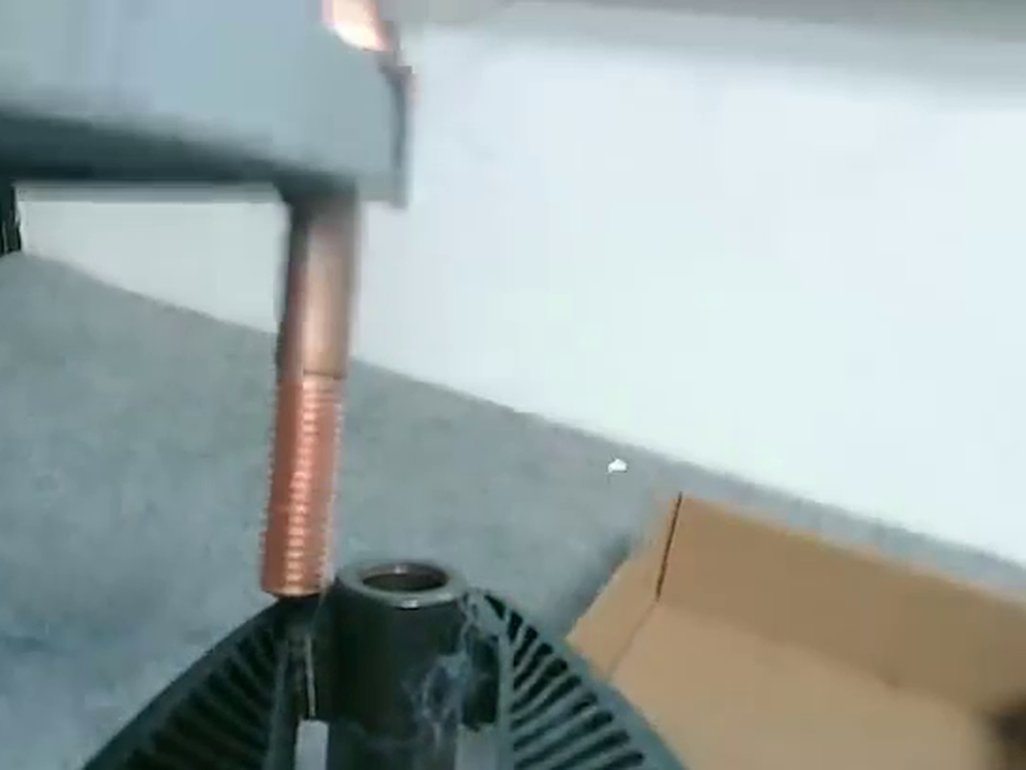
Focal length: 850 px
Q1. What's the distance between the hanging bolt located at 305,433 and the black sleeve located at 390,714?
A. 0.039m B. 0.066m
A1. A

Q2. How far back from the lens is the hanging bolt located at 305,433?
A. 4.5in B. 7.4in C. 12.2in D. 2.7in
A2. A

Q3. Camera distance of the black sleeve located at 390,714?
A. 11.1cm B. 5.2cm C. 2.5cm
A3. A

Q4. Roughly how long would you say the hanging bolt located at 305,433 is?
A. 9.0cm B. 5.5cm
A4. B

